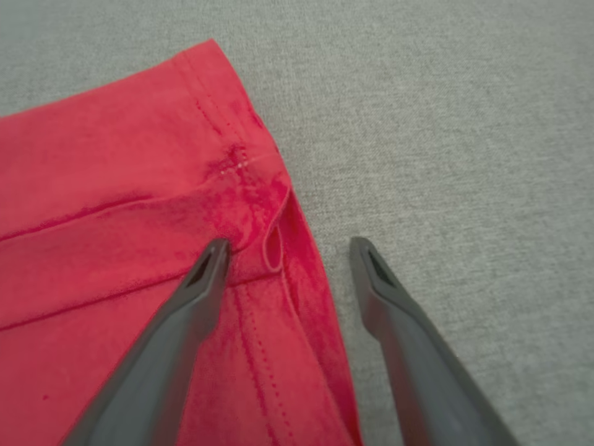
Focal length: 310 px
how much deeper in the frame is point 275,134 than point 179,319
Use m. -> 0.057
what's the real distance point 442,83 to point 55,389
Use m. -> 0.188
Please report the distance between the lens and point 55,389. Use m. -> 0.084
